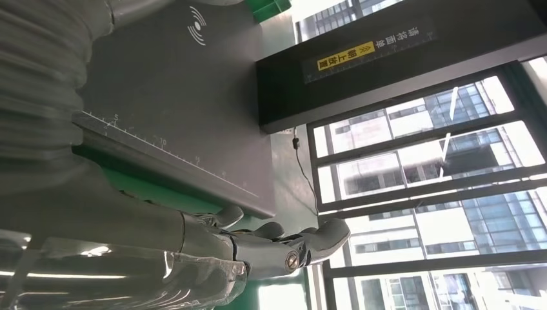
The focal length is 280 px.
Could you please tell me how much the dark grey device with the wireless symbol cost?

I can't tell its price from the photo.

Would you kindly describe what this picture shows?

A grey robotic hand reaches beside a dark grey device with a ruler-like scale and a wireless symbol, with a black bar bearing a yellow label and bright windows nearby.

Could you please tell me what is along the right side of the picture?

It is a large window with dark frames, looking out onto buildings.

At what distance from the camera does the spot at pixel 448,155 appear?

about 2.77 m

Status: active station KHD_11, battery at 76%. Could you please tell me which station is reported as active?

KHD_11

